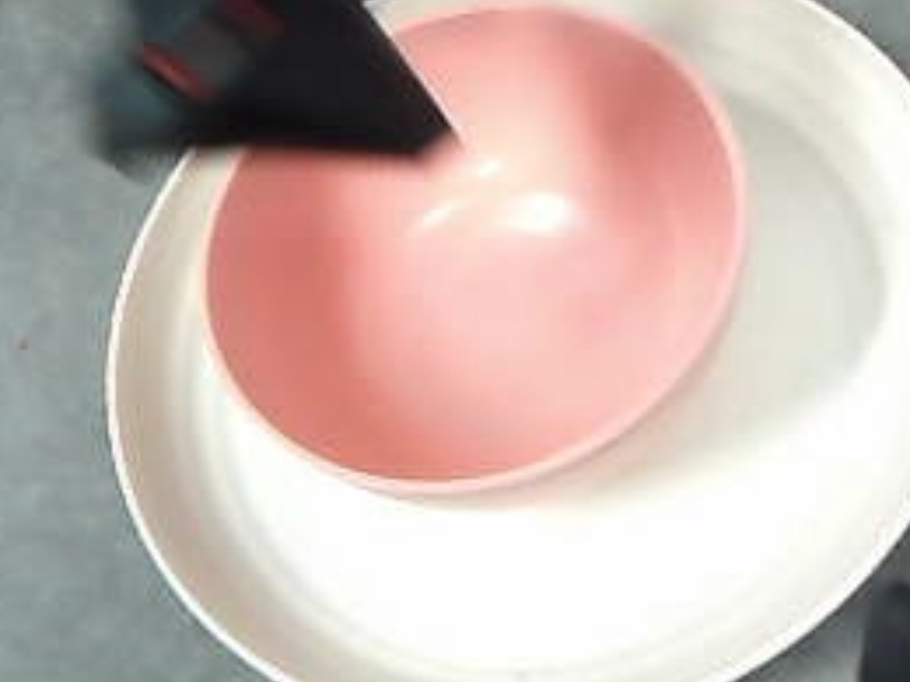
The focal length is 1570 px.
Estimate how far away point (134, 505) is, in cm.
37.2
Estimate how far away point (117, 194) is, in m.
0.451
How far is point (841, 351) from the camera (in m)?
0.352
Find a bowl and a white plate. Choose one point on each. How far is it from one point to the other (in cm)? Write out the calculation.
Bowl: pixel (460, 316), depth: about 38.6 cm
White plate: pixel (600, 596), depth: about 34.2 cm
Gap across the image: about 6.4 cm
Depth gap = 38.6 - 34.2 = 4.4 cm
Total distance = sqrt(gap across the image^2 + depth gap^2) = sqrt(6.4^2 + 4.4^2) = 7.8 cm
